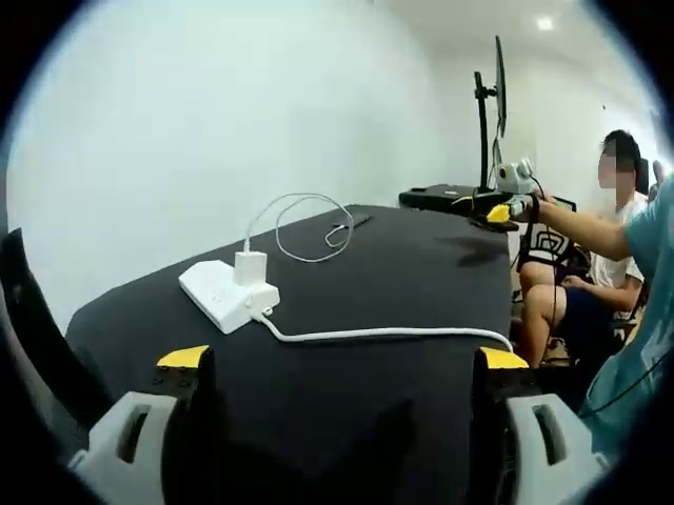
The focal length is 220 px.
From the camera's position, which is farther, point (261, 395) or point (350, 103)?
point (350, 103)

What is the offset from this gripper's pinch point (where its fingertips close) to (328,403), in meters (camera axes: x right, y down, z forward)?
(-0.009, 0.081, 0.039)

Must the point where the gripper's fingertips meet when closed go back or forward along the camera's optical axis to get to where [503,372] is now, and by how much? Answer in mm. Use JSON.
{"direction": "back", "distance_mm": 54}

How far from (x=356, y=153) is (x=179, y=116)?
2.603 feet

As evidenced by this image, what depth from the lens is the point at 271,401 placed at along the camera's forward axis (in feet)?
0.535

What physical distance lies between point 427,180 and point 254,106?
1578 millimetres

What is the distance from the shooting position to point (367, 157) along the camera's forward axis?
3.482 ft

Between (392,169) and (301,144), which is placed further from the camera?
(392,169)

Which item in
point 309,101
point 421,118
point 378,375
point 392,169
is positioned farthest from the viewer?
point 421,118

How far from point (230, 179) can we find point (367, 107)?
820 mm

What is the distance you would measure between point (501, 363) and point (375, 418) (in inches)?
4.63

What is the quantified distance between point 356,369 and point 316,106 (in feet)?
2.919

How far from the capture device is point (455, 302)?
0.290m

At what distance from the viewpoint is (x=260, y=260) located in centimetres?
31.1

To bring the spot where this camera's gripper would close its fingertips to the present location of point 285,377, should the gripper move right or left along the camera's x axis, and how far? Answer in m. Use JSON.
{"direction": "left", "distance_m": 0.052}

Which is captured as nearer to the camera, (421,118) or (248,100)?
(248,100)

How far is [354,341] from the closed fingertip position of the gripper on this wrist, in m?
0.127

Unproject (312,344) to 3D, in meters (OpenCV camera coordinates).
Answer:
(-0.033, 0.103, 0.237)

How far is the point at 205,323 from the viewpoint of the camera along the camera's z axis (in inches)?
10.50

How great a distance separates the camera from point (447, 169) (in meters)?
2.112

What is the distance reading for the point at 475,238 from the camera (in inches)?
21.34

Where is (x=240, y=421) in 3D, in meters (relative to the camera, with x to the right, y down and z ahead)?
(-0.087, 0.146, 0.138)

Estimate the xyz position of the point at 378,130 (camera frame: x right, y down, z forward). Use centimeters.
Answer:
(20.7, -67.9, 109.1)

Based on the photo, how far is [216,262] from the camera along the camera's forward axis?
400 millimetres

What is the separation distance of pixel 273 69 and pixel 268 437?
2.983 feet

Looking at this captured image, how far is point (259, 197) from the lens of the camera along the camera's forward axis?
666 millimetres

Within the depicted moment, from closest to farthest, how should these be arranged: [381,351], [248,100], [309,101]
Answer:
[381,351], [248,100], [309,101]
